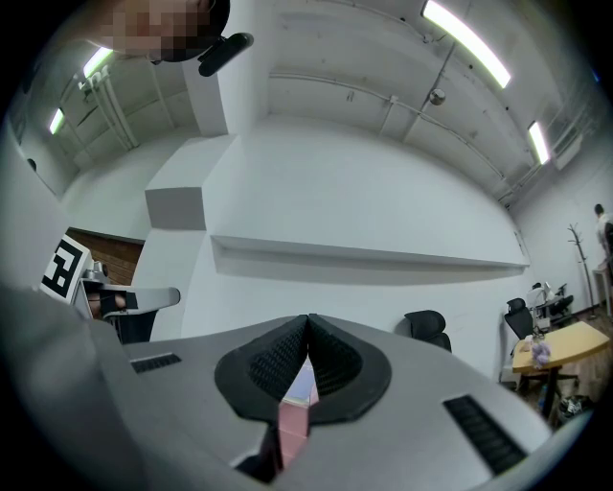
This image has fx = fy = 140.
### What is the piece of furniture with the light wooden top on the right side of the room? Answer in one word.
Table

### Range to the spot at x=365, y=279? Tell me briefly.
The depth is 79.5 centimetres.

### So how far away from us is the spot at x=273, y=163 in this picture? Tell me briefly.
Looks like 91.7 centimetres.

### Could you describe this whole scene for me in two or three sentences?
This is a wide fisheye view of a white-walled room with bright tube lights and exposed pipes on the ceiling. A grey and black gripper fills the foreground, with something pink between its jaws. Black chairs and a wooden-topped table stand to the right, and a black-and-white square marker is on the left.

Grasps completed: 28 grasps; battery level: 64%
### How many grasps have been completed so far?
28 grasps

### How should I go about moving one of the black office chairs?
Hold the backrest and move it slowly.

